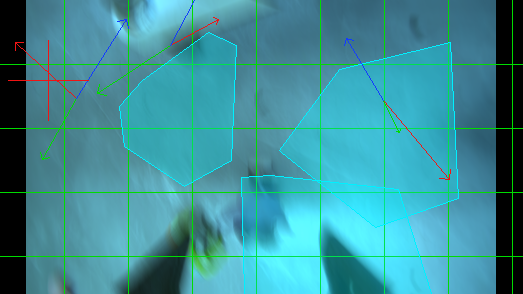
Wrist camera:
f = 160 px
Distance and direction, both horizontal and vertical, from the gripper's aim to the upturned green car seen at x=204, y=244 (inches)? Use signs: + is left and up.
(1.8, -2.2)
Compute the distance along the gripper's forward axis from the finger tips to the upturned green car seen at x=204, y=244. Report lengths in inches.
1.4
